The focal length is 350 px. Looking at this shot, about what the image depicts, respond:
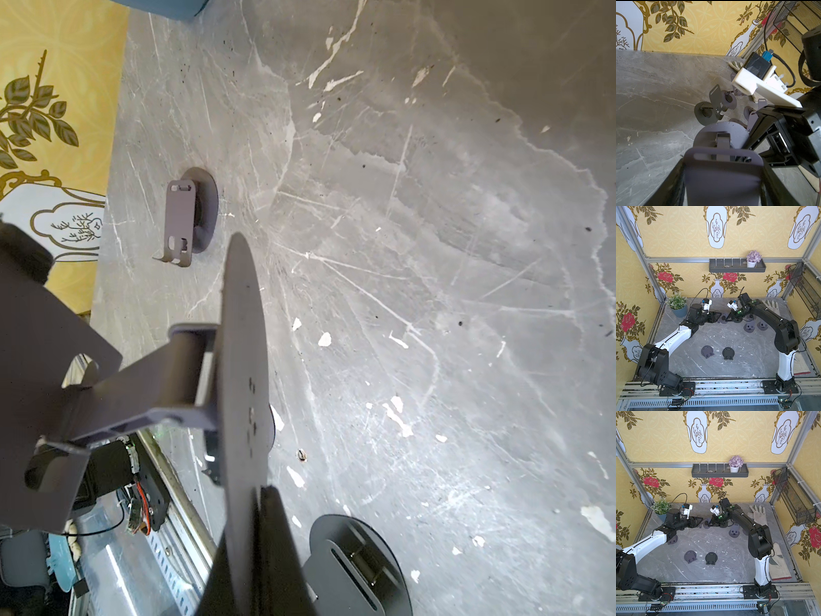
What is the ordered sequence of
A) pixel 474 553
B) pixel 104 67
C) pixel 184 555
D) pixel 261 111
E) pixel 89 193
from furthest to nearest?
pixel 89 193 > pixel 104 67 > pixel 184 555 > pixel 261 111 > pixel 474 553

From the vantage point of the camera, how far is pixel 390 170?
22.9cm

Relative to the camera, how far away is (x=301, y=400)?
0.931ft

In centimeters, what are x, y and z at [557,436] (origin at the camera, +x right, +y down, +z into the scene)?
(11.9, 5.9, 19.2)

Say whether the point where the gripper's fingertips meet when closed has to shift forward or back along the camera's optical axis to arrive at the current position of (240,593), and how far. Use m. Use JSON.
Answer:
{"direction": "back", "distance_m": 0.033}

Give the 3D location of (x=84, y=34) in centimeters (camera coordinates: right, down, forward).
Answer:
(-31.6, -36.1, 44.7)

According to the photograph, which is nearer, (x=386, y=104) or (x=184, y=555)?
(x=386, y=104)

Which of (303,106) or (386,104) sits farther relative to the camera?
(303,106)

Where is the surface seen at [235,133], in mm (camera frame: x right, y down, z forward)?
(-66, -147, 306)

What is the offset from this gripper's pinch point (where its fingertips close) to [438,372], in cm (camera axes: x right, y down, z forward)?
(9.1, -1.5, 12.8)

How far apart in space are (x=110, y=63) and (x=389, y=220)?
512 millimetres

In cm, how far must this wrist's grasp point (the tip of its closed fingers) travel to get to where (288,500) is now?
23.2

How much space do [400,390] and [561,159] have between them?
13.9cm

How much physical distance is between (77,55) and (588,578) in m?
0.704

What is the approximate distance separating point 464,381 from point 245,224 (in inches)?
7.95

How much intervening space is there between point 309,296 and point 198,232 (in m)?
0.151

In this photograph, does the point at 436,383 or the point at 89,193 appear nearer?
the point at 436,383

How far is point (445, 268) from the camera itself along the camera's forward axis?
0.705ft

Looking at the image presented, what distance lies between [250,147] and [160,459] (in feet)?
1.229

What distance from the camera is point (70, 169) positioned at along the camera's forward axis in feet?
1.688

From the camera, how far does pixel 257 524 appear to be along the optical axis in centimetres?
8.0

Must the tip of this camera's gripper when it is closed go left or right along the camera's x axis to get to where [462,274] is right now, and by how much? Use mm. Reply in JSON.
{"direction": "right", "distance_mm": 98}

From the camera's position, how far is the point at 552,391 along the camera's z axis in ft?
0.627

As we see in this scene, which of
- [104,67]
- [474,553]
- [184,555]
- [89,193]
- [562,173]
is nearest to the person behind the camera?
[562,173]

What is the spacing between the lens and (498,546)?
0.689ft

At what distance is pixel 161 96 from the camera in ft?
1.225

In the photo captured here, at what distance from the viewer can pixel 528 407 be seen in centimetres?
19.8
